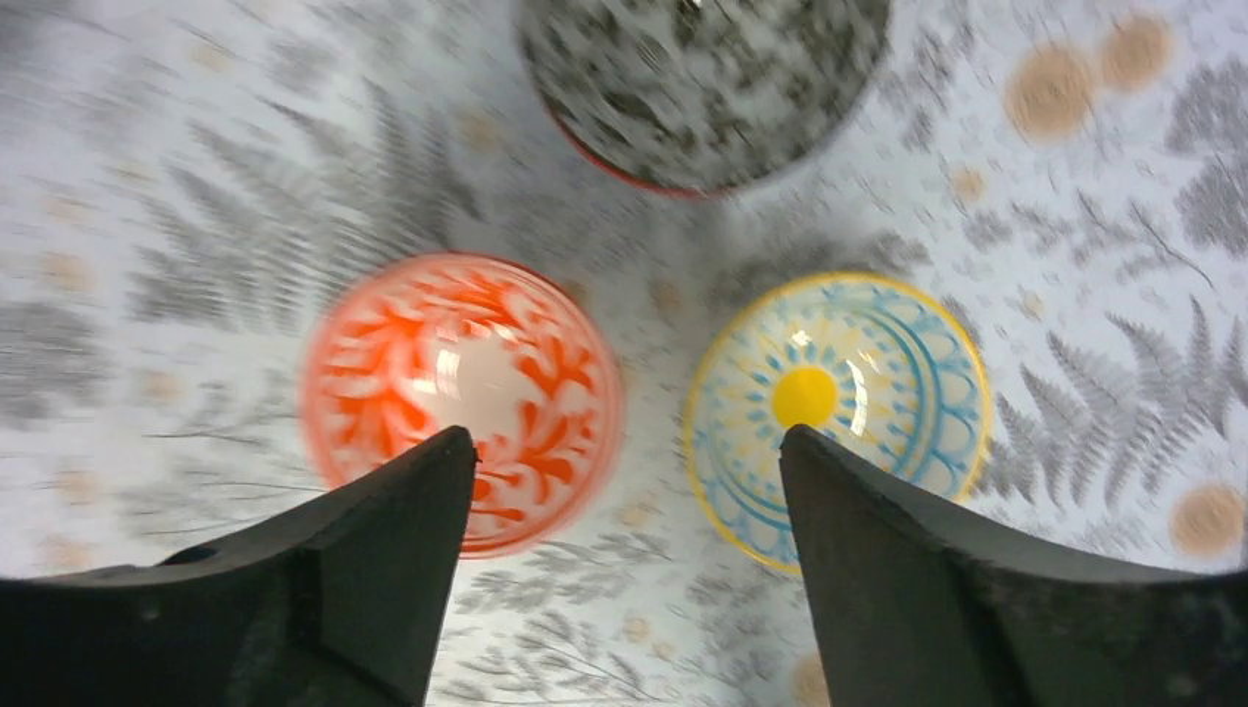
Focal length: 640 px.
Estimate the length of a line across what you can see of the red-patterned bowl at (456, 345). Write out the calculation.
Physical span ~ 11.6 cm
Opposite edges: (324, 322), (609, 472)
Apparent span = sqrt((609 - 324)**2 + (472 - 322)**2) = 322 px
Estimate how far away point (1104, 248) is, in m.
0.30
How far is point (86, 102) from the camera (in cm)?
25.3
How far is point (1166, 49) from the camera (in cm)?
28.0
